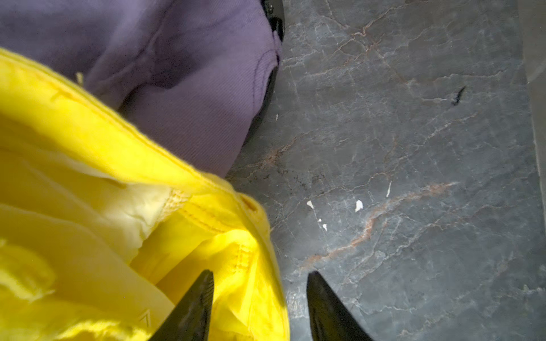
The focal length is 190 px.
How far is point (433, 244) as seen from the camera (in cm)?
18.3

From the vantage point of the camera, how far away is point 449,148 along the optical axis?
18.8 centimetres

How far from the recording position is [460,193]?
186 mm

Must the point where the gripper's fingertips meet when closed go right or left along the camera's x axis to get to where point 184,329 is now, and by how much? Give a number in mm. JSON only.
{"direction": "left", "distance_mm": 26}

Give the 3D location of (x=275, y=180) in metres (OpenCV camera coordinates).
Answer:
(0.012, 0.009, 0.184)

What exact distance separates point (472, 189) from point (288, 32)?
0.232 meters

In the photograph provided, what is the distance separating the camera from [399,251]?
0.598ft

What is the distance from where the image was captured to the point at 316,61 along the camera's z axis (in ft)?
0.624

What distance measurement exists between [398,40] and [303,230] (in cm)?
20.3

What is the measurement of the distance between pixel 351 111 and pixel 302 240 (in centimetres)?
12.7

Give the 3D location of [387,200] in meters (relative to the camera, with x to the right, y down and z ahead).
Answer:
(0.120, 0.027, 0.185)

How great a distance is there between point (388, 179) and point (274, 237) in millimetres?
123

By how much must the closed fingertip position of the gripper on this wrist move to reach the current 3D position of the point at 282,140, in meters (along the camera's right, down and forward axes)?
(0.018, -0.078, 0.091)

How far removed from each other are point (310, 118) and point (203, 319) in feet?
0.548

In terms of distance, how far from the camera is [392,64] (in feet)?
0.629

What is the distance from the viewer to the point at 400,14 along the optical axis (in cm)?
19.4

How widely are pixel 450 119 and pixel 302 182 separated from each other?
0.524 ft

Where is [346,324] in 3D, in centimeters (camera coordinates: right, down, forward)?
(2.7, 4.7, 6.3)

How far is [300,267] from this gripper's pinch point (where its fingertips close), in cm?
9.8

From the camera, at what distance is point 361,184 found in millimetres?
185

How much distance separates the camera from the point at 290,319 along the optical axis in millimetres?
177

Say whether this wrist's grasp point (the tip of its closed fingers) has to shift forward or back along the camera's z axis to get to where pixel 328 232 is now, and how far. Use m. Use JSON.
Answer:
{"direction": "forward", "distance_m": 0.087}
